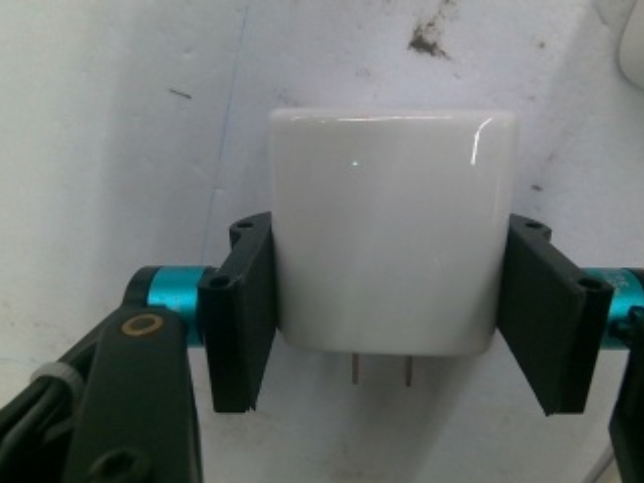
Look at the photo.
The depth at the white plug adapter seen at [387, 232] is 0.079m.
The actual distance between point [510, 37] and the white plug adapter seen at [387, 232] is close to 0.054m.
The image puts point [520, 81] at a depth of 0.096m.
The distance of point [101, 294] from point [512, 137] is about 0.114m.
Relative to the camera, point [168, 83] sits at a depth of 0.106m.
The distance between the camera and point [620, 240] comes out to 0.104m.
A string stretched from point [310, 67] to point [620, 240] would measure 0.086m.
